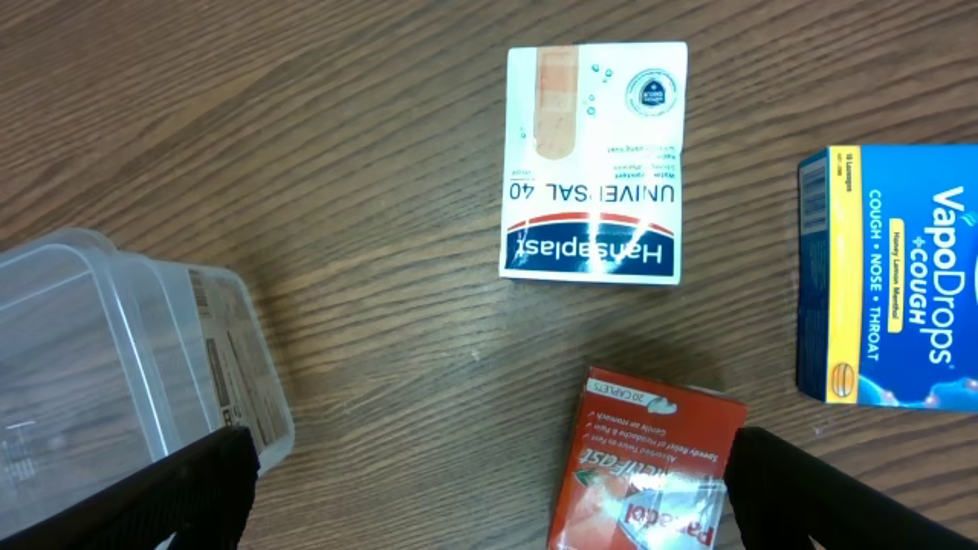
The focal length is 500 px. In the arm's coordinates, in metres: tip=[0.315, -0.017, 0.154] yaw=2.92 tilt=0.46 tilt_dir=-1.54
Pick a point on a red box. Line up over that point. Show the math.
Red box: at (644, 491)
Where the gripper would land: (524, 346)
Error right in the picture ≈ 0.054 m
Error up in the picture ≈ -0.059 m
Picture right, in the arm's axes = (cos(yaw), sin(yaw)) = (cos(2.92), sin(2.92)) = (-0.976, 0.220)
Picture up, in the arm's axes = (-sin(yaw), cos(yaw)) = (-0.220, -0.976)
Move = error right * picture right + error up * picture up = 0.054 * (-0.976, 0.220) + (-0.059) * (-0.220, -0.976) = (-0.040, 0.069) m
Target = tip + move = (0.315, -0.017) + (-0.040, 0.069) = (0.275, 0.052) m
Length of the move = sqrt((-0.040)^2 + 0.069^2) = 0.080 m
Lined up before the move (within 0.02 m)? 0.080 >= 0.02, so no
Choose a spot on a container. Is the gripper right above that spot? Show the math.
Container: at (138, 367)
Where the gripper would land: (524, 346)
Error right in the picture ≈ -0.135 m
Error up in the picture ≈ 0.002 m
Picture right, in the arm's axes = (cos(yaw), sin(yaw)) = (cos(2.92), sin(2.92)) = (-0.976, 0.220)
Picture up, in the arm's axes = (-sin(yaw), cos(yaw)) = (-0.220, -0.976)
Move = error right * picture right + error up * picture up = -0.135 * (-0.976, 0.220) + 0.002 * (-0.220, -0.976) = (0.131, -0.032) m
Target = tip + move = (0.315, -0.017) + (0.131, -0.032) = (0.446, -0.049) m
Length of the move = sqrt(0.131^2 + (-0.032)^2) = 0.135 m
Lined up (within 0.02 m)? 0.135 >= 0.02, so no
